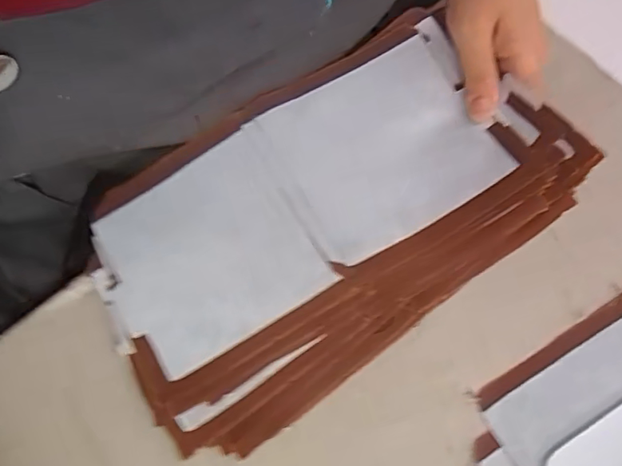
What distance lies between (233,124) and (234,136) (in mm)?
10

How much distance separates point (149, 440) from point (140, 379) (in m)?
0.034

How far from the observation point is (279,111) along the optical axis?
314mm

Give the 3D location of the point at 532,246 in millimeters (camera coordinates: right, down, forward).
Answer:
(139, 9, 325)

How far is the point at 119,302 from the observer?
29.6 centimetres

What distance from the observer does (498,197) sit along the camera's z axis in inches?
11.92

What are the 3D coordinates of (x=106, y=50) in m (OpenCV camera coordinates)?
(-0.072, -0.064, 0.195)

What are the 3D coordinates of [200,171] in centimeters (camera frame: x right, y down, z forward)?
(-6.4, -3.5, 31.2)

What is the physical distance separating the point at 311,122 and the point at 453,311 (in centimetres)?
13.9

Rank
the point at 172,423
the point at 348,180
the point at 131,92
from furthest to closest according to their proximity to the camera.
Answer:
the point at 348,180
the point at 172,423
the point at 131,92

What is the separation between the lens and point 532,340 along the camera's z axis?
304 millimetres

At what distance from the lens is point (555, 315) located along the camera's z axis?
308mm

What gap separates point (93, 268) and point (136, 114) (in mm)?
110

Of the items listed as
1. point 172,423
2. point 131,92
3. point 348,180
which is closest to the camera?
point 131,92

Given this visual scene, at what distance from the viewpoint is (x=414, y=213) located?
0.992ft

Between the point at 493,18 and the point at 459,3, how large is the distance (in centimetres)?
2.3

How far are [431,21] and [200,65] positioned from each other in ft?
0.554

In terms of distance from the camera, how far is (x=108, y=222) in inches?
12.22

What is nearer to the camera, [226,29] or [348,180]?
[226,29]

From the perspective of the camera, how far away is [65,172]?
38.1 centimetres

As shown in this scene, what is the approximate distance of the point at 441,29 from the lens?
333 mm

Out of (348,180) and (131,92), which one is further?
(348,180)
